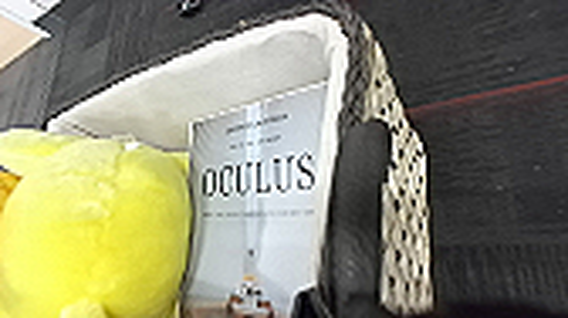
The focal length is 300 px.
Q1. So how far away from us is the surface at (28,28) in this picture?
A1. About 1708 mm.

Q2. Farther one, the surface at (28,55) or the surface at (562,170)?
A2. The surface at (28,55).

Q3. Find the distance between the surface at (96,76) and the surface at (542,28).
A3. About 1479 mm.

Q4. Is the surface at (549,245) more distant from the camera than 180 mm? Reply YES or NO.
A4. YES.

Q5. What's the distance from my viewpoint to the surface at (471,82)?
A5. About 518 mm.

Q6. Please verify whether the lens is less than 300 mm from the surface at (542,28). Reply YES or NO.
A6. NO.

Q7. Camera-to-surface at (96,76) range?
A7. About 1290 mm.

